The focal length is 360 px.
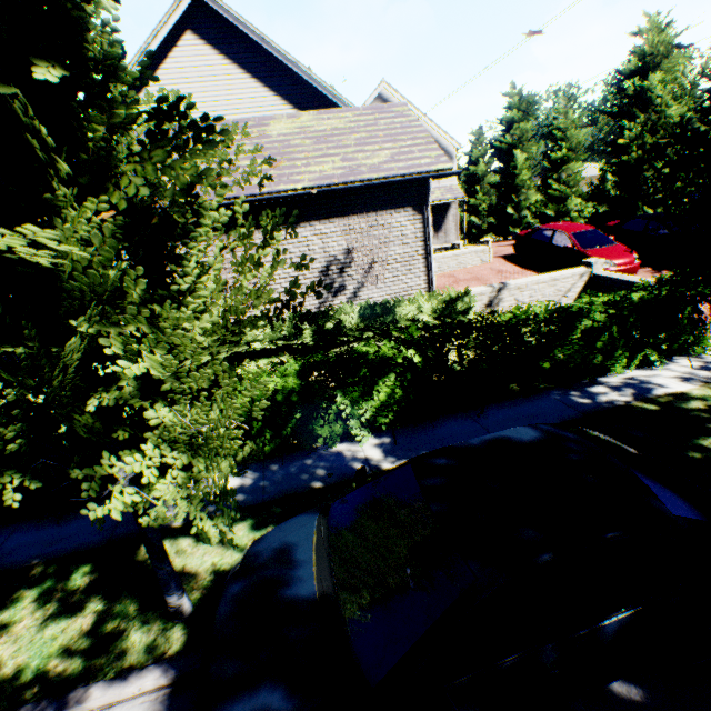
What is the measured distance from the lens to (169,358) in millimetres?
2207

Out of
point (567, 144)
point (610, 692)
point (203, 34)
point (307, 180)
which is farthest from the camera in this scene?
point (567, 144)

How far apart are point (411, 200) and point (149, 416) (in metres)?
8.65

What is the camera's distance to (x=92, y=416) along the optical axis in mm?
2936

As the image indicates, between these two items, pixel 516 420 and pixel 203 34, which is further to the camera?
pixel 203 34

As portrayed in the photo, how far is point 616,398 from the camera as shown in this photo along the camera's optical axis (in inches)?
267

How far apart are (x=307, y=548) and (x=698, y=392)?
759 centimetres

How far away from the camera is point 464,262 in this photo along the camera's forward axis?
1554 cm

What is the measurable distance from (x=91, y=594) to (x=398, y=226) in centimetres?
934

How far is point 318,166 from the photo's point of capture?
9.05 meters

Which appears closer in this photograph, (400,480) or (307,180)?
(400,480)

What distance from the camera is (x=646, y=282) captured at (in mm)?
8039

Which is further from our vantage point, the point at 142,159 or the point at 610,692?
the point at 610,692

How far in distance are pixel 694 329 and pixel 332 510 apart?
892 centimetres

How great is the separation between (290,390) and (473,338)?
5.27 meters

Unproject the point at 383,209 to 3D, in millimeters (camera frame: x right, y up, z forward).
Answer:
(744, 3836, 9336)

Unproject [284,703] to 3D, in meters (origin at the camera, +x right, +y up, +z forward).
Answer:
(-0.46, -2.28, 2.32)

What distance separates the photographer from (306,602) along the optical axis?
2822 mm

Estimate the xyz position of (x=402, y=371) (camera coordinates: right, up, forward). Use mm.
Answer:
(868, -296, 6539)

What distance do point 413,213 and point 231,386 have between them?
8.50 m

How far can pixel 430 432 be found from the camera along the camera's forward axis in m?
6.61

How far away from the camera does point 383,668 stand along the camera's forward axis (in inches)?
90.4

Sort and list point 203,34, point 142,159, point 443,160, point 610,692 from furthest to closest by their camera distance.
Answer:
point 203,34 → point 443,160 → point 610,692 → point 142,159
